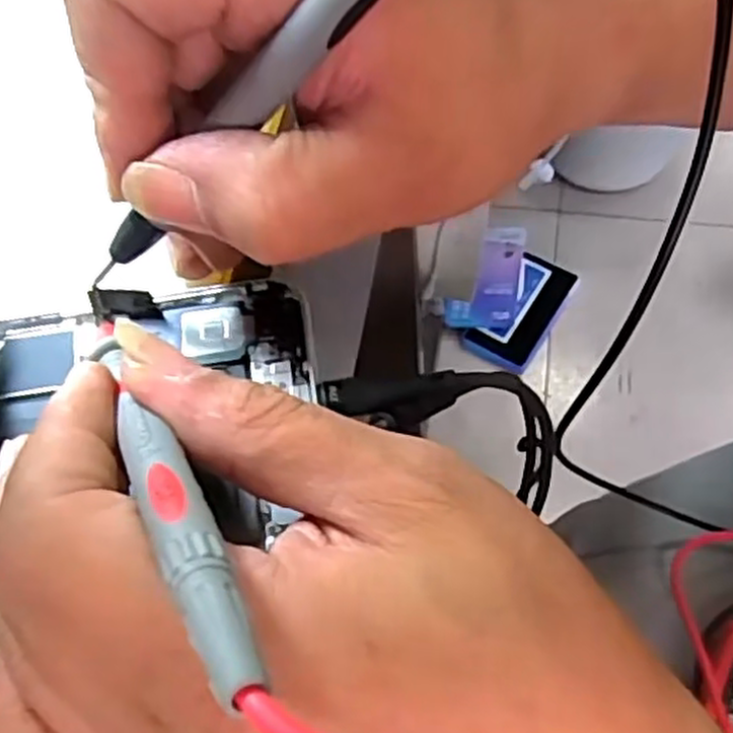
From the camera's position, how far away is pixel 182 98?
18.5 cm

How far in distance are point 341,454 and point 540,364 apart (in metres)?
0.943

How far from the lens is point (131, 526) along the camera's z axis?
12.7 cm

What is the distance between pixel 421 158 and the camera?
0.566ft

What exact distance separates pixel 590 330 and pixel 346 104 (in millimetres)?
966

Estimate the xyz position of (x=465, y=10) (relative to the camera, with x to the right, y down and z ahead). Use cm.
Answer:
(2.1, -7.4, 16.7)

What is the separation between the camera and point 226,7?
157 millimetres

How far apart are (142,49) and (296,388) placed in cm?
8.5

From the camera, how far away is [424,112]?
170 millimetres

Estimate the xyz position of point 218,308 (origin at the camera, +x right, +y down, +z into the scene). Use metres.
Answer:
(-0.040, -0.015, 0.215)

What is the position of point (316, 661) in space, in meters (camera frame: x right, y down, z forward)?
(-0.007, 0.044, 0.116)

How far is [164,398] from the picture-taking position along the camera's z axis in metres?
0.152

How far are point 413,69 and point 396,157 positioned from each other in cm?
1.8

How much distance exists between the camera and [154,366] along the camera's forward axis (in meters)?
0.156

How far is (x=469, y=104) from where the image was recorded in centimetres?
17.5

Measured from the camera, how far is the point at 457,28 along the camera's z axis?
16.7cm
